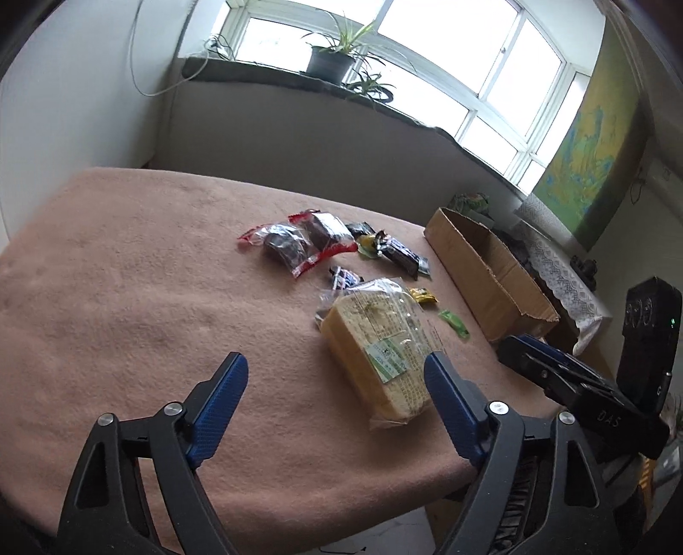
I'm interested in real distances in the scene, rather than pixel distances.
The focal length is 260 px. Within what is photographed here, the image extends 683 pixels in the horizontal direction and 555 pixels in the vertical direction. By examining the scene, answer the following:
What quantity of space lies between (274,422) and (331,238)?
195mm

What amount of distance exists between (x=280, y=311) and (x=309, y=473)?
0.439 ft

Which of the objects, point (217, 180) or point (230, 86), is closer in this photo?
point (217, 180)

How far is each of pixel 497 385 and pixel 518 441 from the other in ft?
0.825

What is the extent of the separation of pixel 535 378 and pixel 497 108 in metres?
2.139

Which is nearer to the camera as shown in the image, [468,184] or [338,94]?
[338,94]

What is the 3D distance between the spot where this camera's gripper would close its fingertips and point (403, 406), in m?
0.072

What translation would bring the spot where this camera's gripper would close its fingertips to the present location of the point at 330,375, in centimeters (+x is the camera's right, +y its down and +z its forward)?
(-0.5, 3.5, 6.4)

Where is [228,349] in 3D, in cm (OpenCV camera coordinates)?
(-7.9, 4.7, 17.5)

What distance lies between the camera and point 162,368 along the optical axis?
0.465 ft

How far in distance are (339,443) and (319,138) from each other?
794 mm

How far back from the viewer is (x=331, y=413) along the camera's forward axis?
170mm

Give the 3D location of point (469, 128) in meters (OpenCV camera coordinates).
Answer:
(0.947, -1.114, 1.464)

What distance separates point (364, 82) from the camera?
21.25 inches

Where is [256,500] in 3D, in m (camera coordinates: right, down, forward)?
(-0.047, 0.125, 0.109)

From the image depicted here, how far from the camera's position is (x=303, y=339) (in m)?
0.209

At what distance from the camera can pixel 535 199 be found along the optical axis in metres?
1.007

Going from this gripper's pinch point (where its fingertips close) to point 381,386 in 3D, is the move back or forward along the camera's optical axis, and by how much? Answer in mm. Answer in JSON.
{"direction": "forward", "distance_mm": 36}

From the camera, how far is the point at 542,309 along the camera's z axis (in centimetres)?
35.6

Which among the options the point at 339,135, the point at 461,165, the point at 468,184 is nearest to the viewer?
the point at 339,135

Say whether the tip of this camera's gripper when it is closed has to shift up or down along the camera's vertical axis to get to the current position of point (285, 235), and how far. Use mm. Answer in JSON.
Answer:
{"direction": "up", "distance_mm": 83}

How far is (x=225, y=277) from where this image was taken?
0.738ft

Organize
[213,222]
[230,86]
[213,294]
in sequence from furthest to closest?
[230,86]
[213,222]
[213,294]

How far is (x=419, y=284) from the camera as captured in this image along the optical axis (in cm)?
34.4

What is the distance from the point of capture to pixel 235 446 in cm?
12.9

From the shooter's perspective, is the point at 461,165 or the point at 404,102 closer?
the point at 461,165
